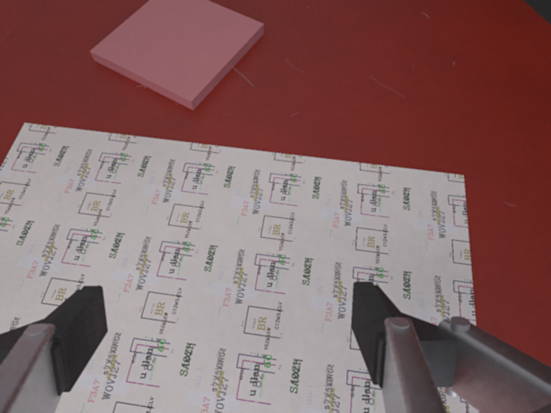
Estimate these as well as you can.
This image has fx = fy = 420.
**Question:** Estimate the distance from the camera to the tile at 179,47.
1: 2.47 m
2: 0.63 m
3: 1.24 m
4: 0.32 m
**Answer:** 4

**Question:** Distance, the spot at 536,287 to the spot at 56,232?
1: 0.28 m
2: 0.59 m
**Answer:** 1

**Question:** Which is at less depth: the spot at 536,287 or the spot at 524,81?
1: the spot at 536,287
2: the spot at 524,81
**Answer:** 1

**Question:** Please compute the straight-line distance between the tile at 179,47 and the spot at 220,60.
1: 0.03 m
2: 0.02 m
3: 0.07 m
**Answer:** 1

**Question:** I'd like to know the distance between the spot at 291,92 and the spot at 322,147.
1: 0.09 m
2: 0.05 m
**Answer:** 2

